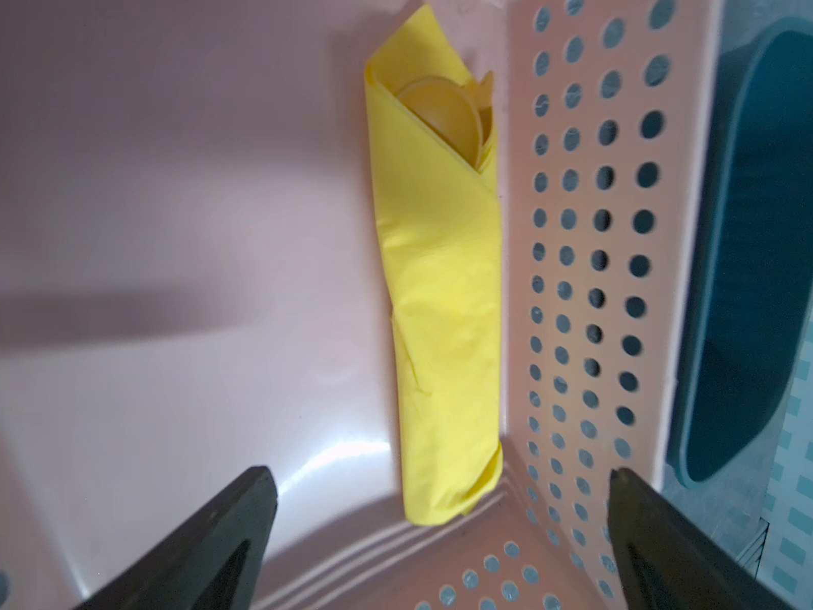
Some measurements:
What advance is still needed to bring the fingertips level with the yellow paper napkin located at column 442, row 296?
0.064 m

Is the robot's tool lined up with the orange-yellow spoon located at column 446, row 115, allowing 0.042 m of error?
no

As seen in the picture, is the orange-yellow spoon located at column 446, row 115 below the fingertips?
no

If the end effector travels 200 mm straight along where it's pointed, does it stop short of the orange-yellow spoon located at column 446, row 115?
no

